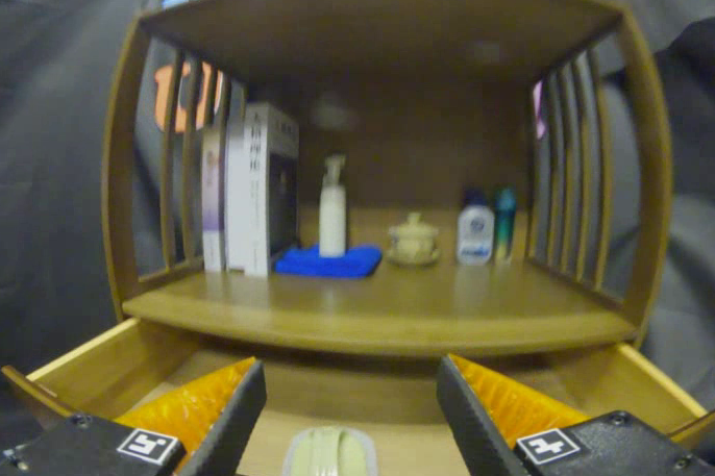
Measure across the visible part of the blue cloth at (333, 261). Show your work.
True size ≈ 14.7 cm
Endpoints: (276, 261), (378, 261)
Apparent size = 378 - 276 = 102 px
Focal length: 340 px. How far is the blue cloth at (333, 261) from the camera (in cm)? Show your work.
Depth = focal length · true size / apparent size = 340 · 14.7 / 102 = 49.0 cm
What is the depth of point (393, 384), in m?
0.35
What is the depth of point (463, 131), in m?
0.56
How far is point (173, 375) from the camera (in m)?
0.33
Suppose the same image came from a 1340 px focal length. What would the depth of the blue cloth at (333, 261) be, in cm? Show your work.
Depth = focal length · true size / apparent size = 1340 · 14.7 / 102 = 193.1 cm
